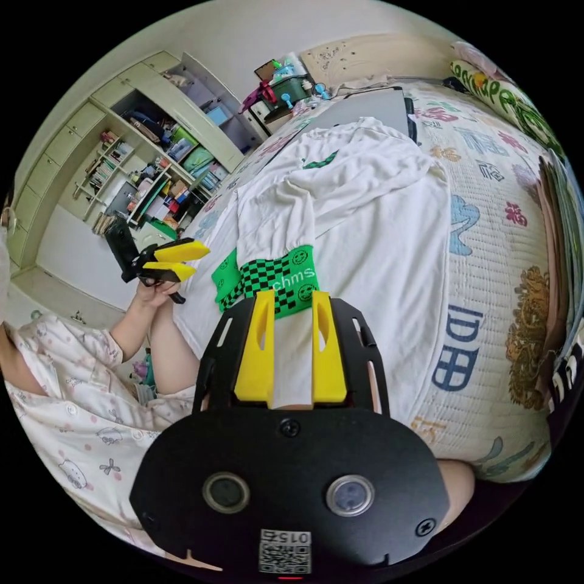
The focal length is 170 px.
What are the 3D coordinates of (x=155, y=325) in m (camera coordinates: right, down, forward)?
(-0.485, 0.102, 0.508)

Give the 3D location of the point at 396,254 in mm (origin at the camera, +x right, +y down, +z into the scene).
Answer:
(154, -60, 213)

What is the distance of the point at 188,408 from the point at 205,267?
438 millimetres

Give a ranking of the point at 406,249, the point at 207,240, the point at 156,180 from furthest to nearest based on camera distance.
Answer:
the point at 156,180 > the point at 207,240 > the point at 406,249

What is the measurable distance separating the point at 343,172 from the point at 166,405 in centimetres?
78.4

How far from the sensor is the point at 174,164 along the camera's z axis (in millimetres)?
1849

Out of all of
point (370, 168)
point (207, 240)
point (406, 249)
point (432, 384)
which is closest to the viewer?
point (432, 384)

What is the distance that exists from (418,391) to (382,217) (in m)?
0.26

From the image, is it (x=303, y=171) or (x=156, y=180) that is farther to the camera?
(x=156, y=180)

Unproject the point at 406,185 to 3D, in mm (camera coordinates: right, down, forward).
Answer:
(223, -211, 240)

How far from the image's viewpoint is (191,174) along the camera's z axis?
217.6 cm

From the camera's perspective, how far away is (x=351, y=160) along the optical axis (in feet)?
0.95

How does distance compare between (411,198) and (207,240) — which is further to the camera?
(207,240)

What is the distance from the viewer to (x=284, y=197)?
0.39 meters

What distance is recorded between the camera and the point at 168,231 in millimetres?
2348

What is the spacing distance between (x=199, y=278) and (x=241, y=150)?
12.641 feet

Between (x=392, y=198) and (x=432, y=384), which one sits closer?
(x=432, y=384)

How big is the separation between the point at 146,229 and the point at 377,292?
9.929 ft

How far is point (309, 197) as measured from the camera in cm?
34.9

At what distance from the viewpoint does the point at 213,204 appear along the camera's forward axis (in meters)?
0.84

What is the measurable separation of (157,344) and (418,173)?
871mm

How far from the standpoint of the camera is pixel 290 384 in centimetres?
22.5

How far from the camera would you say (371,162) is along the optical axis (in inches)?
11.01
